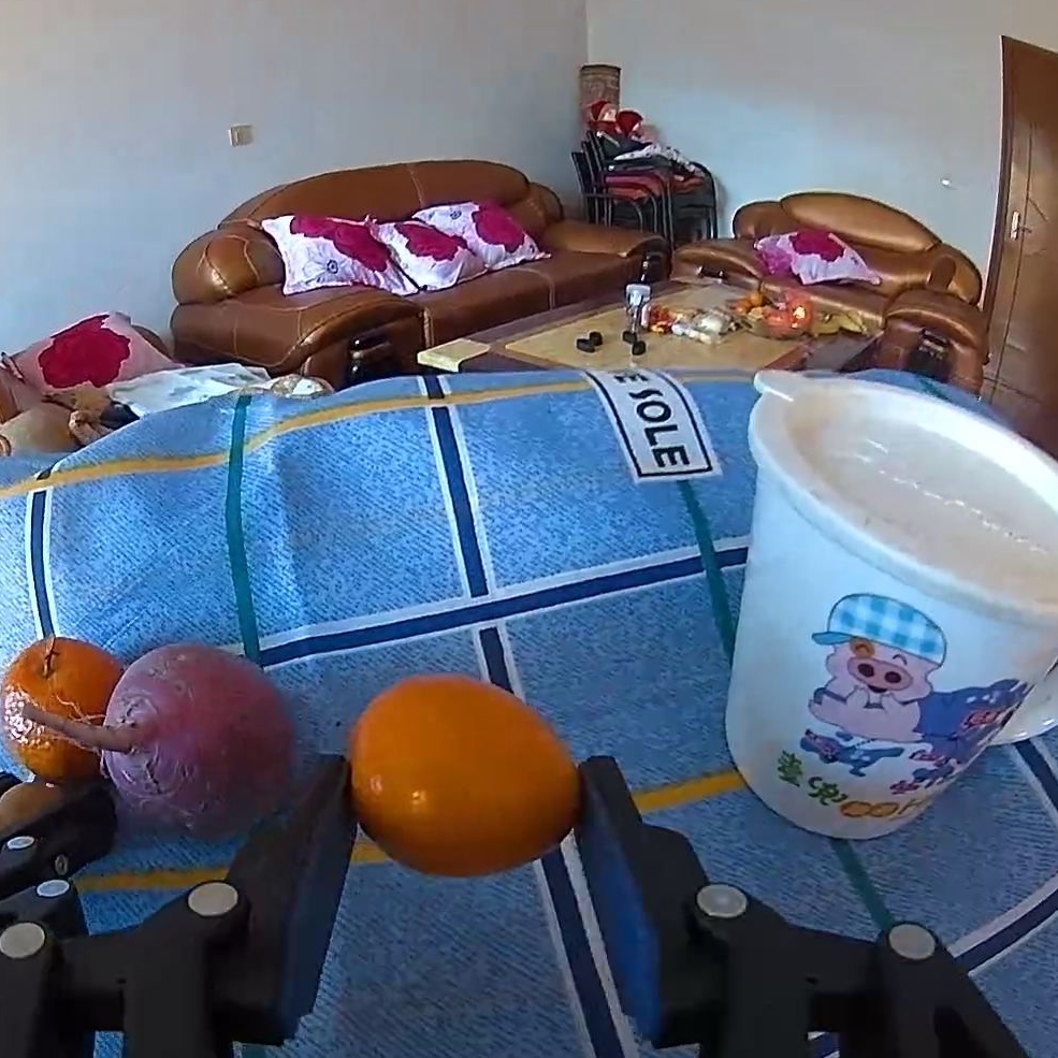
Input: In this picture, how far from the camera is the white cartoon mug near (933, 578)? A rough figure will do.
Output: approximately 9 centimetres
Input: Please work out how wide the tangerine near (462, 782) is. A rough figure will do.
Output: approximately 4 centimetres
